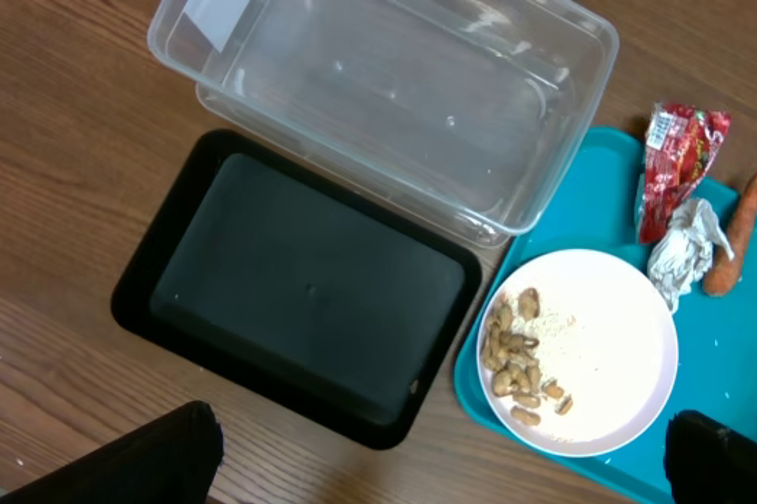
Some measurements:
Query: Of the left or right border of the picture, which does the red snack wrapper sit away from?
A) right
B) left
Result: B) left
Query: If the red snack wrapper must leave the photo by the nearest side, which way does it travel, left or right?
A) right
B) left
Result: A) right
